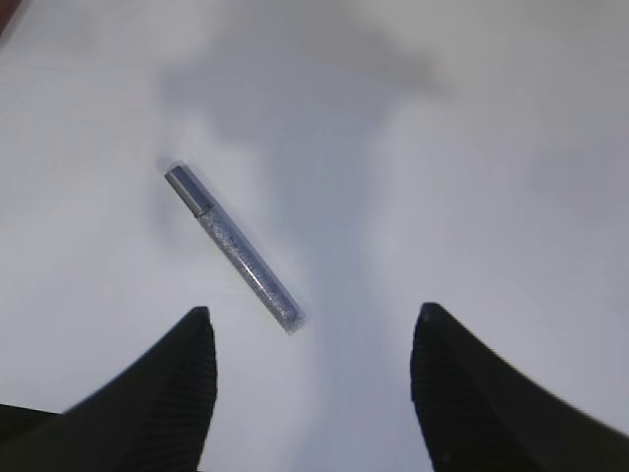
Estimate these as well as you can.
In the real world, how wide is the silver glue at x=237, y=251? Somewhere near 0.6 inches.
